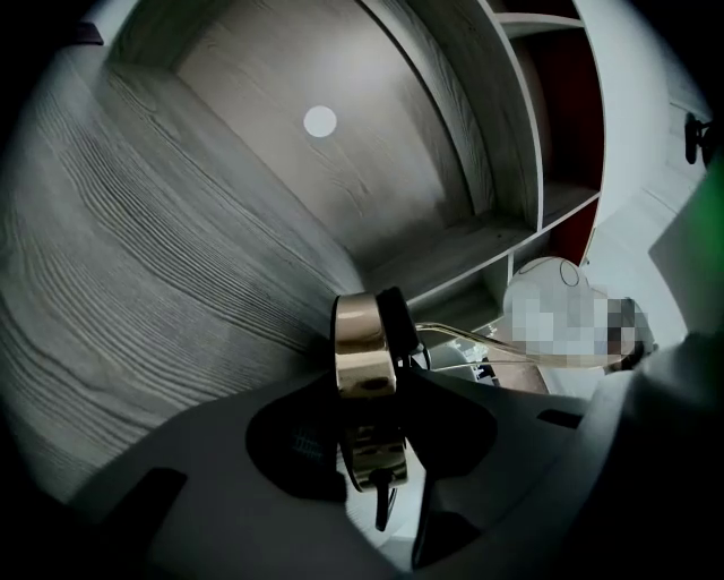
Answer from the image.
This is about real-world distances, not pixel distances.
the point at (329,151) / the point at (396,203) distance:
0.16 m.
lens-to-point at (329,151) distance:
0.24 m.
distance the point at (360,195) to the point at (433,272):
0.21 m.
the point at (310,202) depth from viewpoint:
0.30 m.
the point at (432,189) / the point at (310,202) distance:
0.24 m.
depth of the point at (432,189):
0.29 m.
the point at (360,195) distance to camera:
0.30 m.
